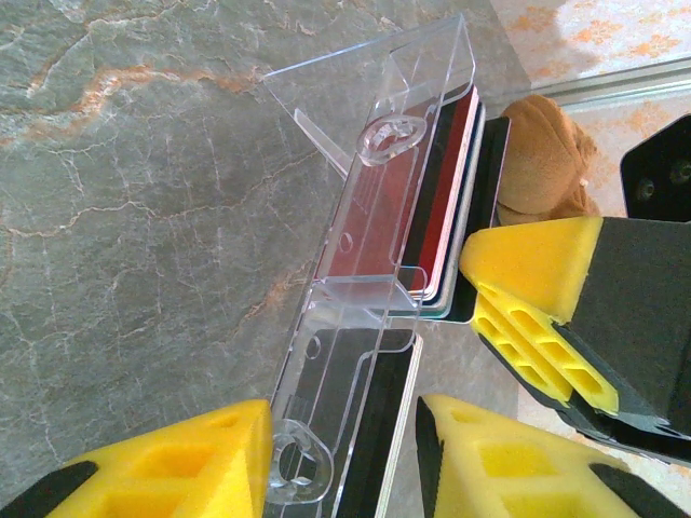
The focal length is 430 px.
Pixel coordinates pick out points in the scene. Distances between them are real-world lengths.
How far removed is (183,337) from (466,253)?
0.115 metres

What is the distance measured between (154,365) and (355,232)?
3.83 inches

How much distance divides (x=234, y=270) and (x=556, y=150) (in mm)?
374

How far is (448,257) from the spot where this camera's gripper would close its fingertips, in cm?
6.1

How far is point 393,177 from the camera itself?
12.6cm

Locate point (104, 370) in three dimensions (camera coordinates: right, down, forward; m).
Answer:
(-0.081, 0.038, 0.145)

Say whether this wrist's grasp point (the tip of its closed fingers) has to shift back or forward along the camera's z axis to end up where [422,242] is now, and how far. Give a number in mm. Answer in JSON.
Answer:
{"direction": "forward", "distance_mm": 33}

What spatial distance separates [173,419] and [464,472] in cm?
14.1

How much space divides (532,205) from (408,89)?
0.380 meters

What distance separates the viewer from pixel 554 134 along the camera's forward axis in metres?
0.425

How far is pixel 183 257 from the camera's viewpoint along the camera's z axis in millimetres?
170

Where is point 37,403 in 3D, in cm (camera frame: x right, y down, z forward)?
(-9.3, 4.4, 12.9)

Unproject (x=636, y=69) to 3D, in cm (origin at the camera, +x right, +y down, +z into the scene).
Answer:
(44.4, -28.6, 63.1)

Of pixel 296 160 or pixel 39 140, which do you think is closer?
pixel 39 140

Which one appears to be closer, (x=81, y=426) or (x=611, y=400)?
(x=611, y=400)

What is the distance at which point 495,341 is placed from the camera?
0.522 ft

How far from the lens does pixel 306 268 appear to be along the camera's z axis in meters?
0.233

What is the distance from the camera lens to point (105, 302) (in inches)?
5.71

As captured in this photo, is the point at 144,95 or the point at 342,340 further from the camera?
the point at 144,95

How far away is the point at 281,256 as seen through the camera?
0.216 meters

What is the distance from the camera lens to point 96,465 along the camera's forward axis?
0.208ft

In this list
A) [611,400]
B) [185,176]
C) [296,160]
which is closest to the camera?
[611,400]

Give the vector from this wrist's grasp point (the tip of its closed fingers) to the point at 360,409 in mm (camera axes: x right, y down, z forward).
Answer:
(3, -1, 2)

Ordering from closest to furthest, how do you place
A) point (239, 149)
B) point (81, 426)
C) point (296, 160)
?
point (81, 426) < point (239, 149) < point (296, 160)

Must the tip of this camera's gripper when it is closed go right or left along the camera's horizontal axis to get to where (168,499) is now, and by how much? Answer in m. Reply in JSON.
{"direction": "left", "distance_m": 0.025}

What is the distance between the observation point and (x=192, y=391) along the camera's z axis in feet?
0.573

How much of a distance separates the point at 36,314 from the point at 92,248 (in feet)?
0.086
